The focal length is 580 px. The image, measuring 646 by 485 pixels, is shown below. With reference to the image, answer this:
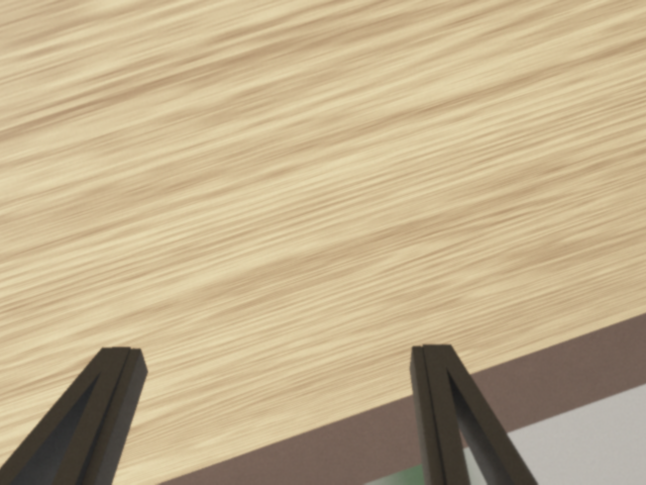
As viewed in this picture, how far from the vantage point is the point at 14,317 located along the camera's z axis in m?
0.306

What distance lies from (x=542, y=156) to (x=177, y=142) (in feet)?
0.654

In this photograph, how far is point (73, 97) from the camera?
0.693 feet

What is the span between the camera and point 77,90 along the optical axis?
20.9 cm

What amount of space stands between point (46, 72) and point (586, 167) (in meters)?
0.289

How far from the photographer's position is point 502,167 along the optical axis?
31.8 cm

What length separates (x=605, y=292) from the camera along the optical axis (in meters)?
0.518

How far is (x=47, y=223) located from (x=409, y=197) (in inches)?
7.04

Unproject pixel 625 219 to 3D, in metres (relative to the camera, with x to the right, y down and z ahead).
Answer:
(0.219, -0.016, 0.412)

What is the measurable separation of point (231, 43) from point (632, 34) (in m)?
0.185

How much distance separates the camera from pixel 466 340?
516 millimetres

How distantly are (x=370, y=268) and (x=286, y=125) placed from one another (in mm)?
142

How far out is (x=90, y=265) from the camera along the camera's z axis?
289 mm

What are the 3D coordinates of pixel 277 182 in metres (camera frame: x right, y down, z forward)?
(-0.022, -0.029, 0.278)

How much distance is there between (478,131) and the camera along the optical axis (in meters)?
0.289

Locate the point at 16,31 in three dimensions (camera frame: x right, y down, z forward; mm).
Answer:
(-97, -67, 187)

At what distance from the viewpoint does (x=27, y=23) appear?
18.6 centimetres
